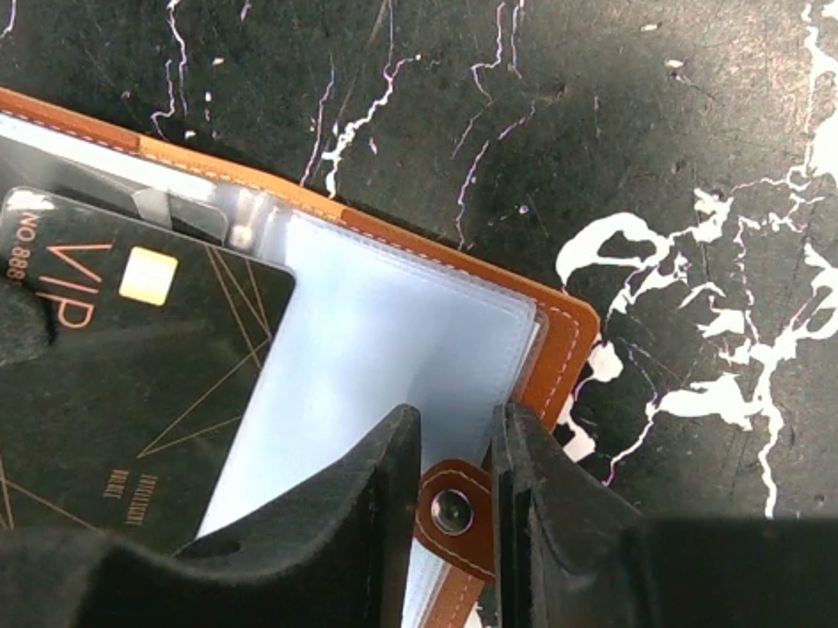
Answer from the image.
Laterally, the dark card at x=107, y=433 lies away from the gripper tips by 7.6 centimetres to the left.
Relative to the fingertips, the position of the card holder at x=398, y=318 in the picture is higher.
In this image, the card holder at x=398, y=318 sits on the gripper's left.
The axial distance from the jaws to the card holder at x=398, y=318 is 1.5 centimetres.
